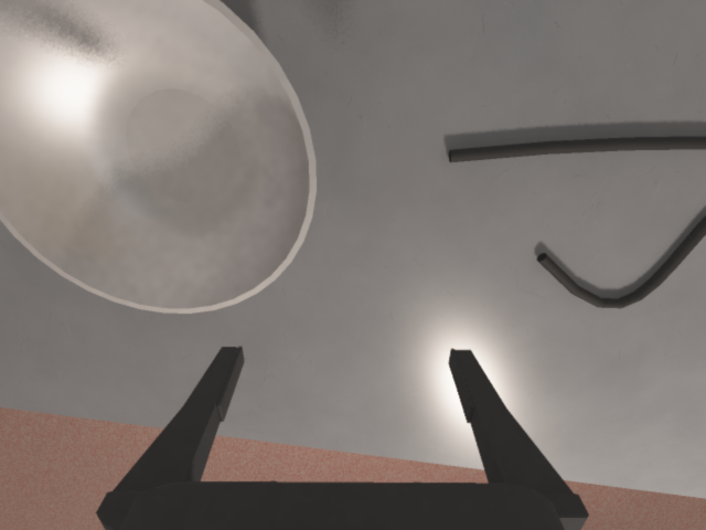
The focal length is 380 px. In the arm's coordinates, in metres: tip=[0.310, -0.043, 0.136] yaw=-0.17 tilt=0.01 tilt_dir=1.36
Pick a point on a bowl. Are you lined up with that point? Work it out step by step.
Bowl: pixel (151, 150)
Spot straight below the gripper: (347, 257)
Gap right in the picture ≈ -0.103 m
Gap up in the picture ≈ 0.063 m
Picture right, in the arm's axes = (cos(yaw), sin(yaw)) = (cos(-0.17), sin(-0.17)) = (0.986, -0.169)
Picture up, in the arm's axes = (-sin(yaw), cos(yaw)) = (0.169, 0.986)
Move = gap right * picture right + gap up * picture up = -0.103 * (0.986, -0.169) + 0.063 * (0.169, 0.986) = (-0.091, 0.080) m
Goal = tip + move = (0.310, -0.043) + (-0.091, 0.080) = (0.219, 0.037) m
Distance to move = sqrt((-0.091)^2 + 0.080^2) = 0.121 m
Lined up (within 0.02 m)? 0.121 >= 0.02, so no
